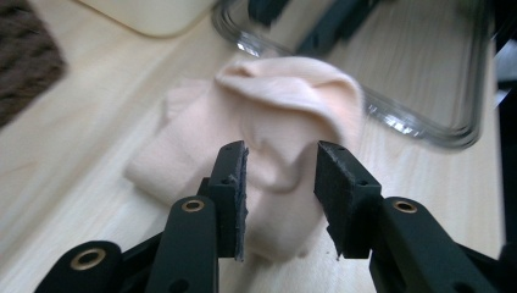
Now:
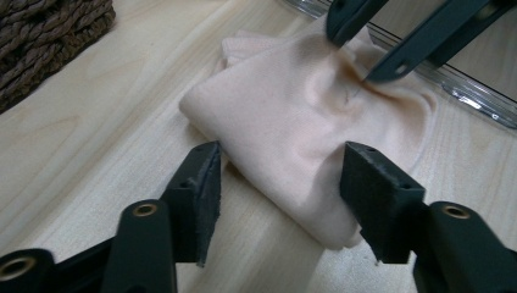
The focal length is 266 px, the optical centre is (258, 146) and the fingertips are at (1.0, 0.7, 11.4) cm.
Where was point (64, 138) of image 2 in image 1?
[23, 183]
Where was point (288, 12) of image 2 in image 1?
[227, 50]
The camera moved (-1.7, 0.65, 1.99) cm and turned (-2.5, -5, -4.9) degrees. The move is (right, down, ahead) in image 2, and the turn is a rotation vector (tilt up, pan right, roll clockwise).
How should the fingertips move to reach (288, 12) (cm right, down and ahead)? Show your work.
In image 1: (227, 50)
Lens distortion: small
With the camera's turn undone = (227, 50) rotated by (2.5, 5, 4.9) degrees = (259, 36)
Parallax in x = 259 - 288 = -29 px
Pixels from centre = 259 - 258 = 1 px
Depth = (focal length * move right - pixels from centre * move ahead) / parallax = (266 * (-1.7) - 1 * 1.99) / (-29) = (-452.2 - 1.99) / (-29) = -454.19 / (-29) = 15.7 cm
Right of the camera = (x - centre x) * depth / focal length = (288 - 258) * 15.7 / 266 = 1.8 cm
Down from the camera = (y - centre y) * depth / focal length = (12 - 146) * 15.7 / 266 = -7.9 cm
From the fingertips = (right, down, depth) - fingertips = (1.8, -7.9, 15.7) - (1.0, 0.7, 11.4) = (0.8, -8.6, 4.3) cm
If I closed now, would that point be between the fingertips? no
